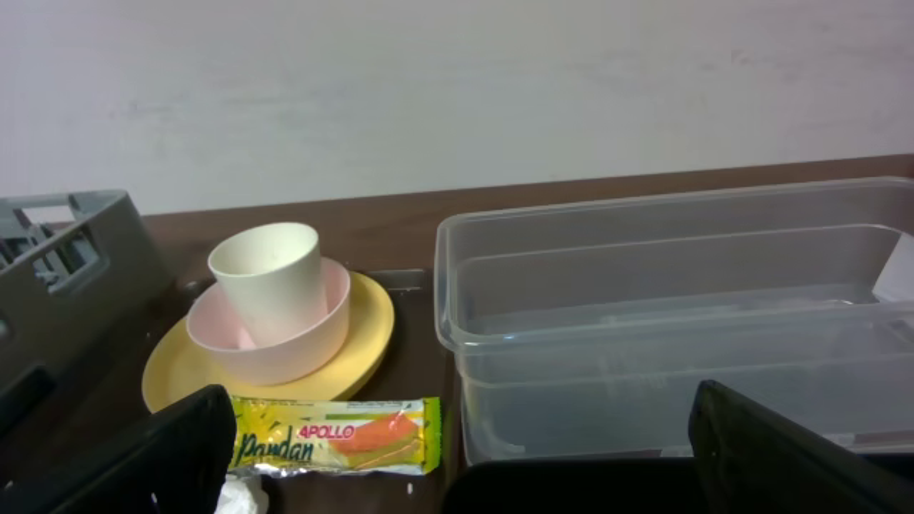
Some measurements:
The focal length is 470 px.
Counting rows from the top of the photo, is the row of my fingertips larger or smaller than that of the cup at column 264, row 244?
larger
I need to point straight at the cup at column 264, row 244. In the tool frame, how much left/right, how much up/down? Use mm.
143 to the left; 66 down
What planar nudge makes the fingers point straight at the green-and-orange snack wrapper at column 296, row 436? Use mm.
92 to the left; 137 down
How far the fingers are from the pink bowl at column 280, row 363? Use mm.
252
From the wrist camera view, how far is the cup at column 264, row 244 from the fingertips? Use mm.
292
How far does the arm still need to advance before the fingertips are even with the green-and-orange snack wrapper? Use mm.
129
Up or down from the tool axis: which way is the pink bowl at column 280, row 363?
down
